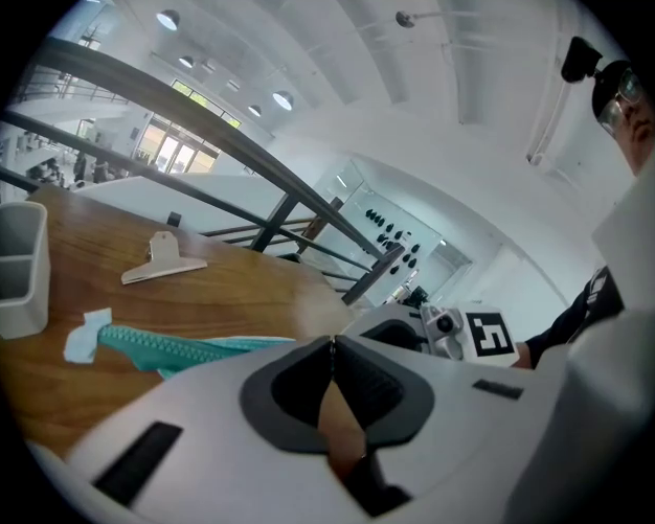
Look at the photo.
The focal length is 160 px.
Question: How far away from the viewer does the surface at (403, 257) sit (feet)?
Answer: About 12.2 feet

Question: depth check: the surface at (402, 294) beyond the surface at (419, 222)? (Y/N)
Answer: Y

Question: Tell me how far it is between the surface at (403, 257) and the surface at (305, 296). In feet, please.
Answer: About 12.3 feet

Question: What is the depth value of the surface at (297, 119) (feet)?
Answer: About 13.0 feet

